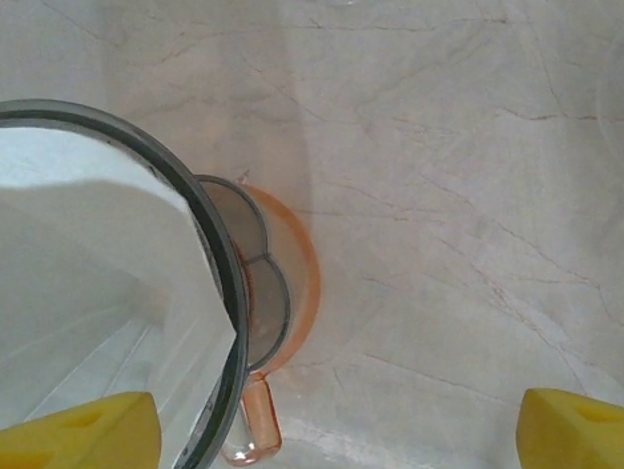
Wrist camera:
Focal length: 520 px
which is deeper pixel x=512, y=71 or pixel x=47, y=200 Checking pixel x=512, y=71 against pixel x=47, y=200, the farther from the camera turns out to be pixel x=512, y=71.
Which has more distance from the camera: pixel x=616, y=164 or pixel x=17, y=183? Between pixel x=17, y=183 and pixel x=616, y=164, the one lying at greater depth is pixel x=616, y=164.
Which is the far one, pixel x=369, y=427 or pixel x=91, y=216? Seen from the camera, of pixel x=369, y=427 and pixel x=91, y=216 the further one is pixel x=369, y=427.
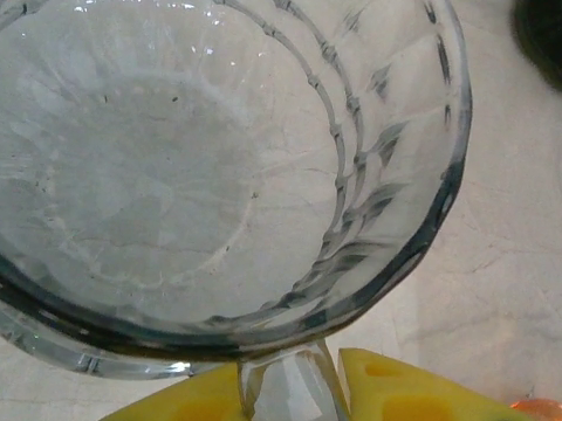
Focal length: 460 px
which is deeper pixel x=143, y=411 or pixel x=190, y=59 Checking pixel x=143, y=411 against pixel x=190, y=59, the farther from the camera turns out to be pixel x=190, y=59.
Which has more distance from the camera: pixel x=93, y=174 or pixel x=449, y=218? Between pixel x=449, y=218 and pixel x=93, y=174, the one lying at greater depth is pixel x=449, y=218.
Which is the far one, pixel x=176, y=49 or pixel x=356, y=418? Seen from the camera, of pixel x=176, y=49 and pixel x=356, y=418 the further one is pixel x=176, y=49.
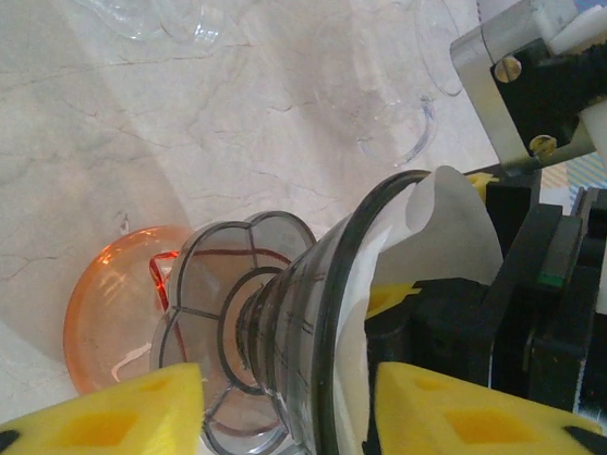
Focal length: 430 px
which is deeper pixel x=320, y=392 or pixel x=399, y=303 Checking pixel x=320, y=392 against pixel x=399, y=303, the farther from the camera turns out to be pixel x=399, y=303.
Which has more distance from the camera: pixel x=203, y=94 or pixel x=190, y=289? Between pixel x=190, y=289 and pixel x=203, y=94, the one lying at greater depth is pixel x=203, y=94.
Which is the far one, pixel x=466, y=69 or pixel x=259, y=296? Seen from the camera, of pixel x=466, y=69 and pixel x=259, y=296 the further one is pixel x=259, y=296.
